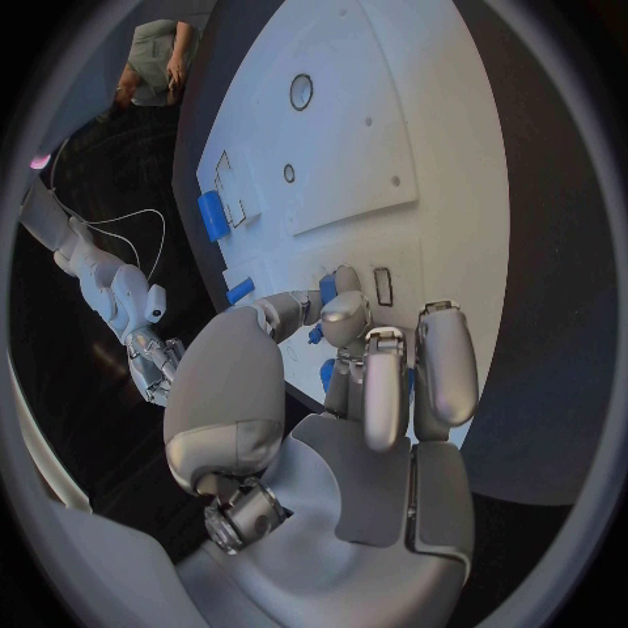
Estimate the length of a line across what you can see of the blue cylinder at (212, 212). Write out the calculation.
Real span ≈ 5.8 cm
Edge pixels: (206, 192), (220, 237)
Span in the image = √((220 - 206)² + (237 - 192)²) = 47 px
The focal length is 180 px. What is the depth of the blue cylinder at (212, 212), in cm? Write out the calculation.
Depth = focal length · real span / span in the image = 180 · 5.8 / 47 = 22.2 cm
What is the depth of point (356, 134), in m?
0.080
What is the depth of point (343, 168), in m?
0.095
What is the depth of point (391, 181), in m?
0.082
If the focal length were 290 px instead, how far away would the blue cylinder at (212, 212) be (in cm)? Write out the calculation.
Depth = focal length · real span / span in the image = 290 · 5.8 / 47 = 35.8 cm
